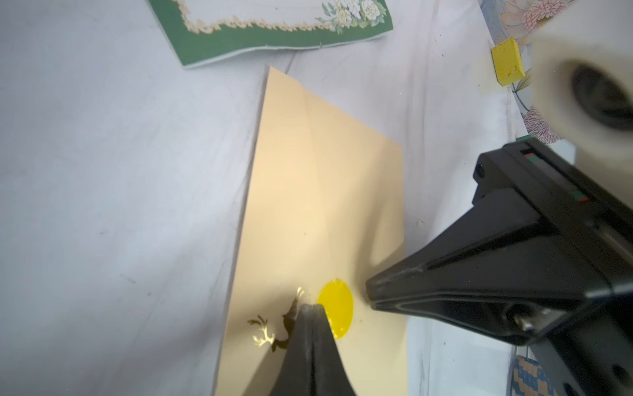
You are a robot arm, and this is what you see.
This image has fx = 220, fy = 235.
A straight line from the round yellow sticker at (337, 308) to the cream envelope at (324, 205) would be 4.7 centimeters long.
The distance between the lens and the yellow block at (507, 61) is 37.1 centimeters.
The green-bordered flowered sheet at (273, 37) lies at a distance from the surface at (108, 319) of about 12.3 centimeters.
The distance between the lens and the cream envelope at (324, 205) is 11.3 centimeters.
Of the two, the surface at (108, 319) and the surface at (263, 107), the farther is the surface at (263, 107).
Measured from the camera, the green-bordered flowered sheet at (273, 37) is 11.2 centimeters away.
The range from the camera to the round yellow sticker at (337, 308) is 10.8 centimeters.
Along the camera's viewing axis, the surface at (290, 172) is 10.4 centimeters out.
